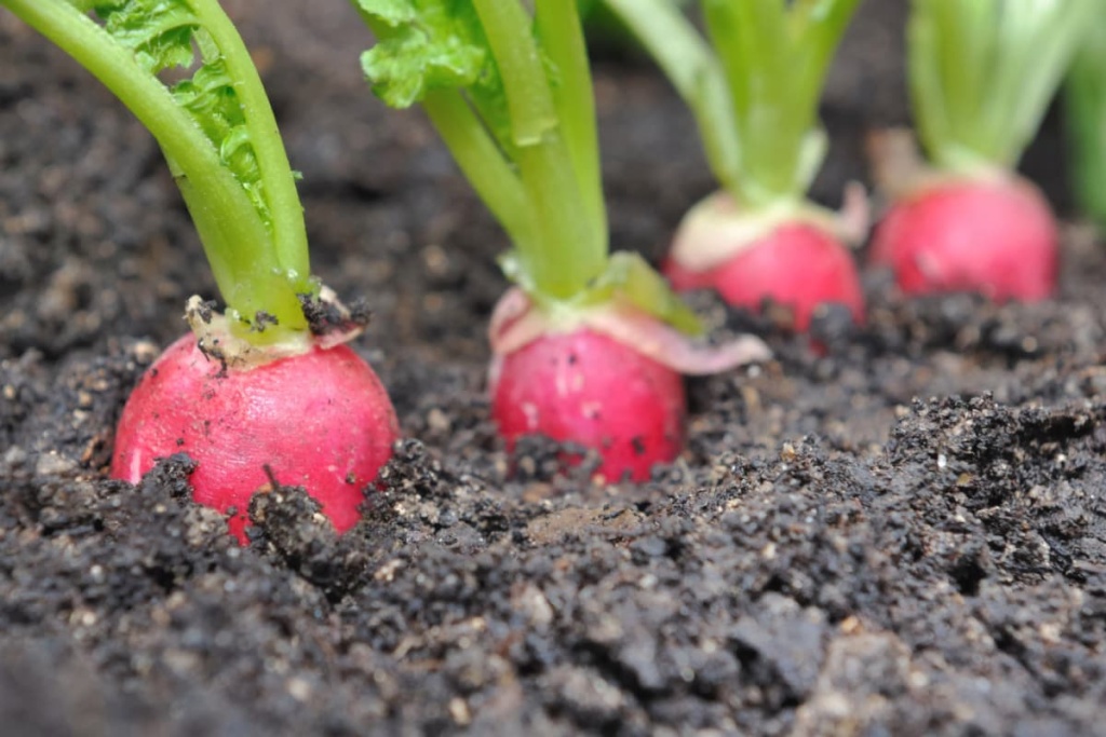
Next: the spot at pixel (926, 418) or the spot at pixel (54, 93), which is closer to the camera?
the spot at pixel (926, 418)
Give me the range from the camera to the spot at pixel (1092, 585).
15.2 centimeters
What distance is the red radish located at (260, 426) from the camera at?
15.9 centimeters
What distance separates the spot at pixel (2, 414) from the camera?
17.1 centimeters
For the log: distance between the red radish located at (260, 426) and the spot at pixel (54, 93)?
7.9 centimeters
